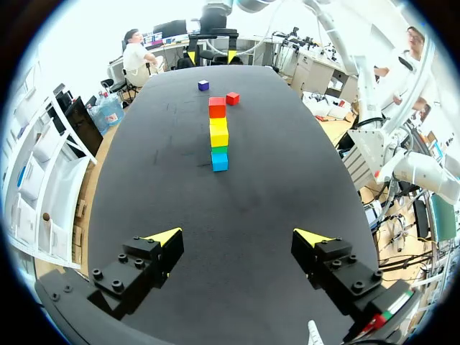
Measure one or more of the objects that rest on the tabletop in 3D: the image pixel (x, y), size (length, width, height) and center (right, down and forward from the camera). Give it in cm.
1. blue cube: [219, 160], [2.9, 2.6, 3.4], [-2.0, -1.7, 30.9] cm

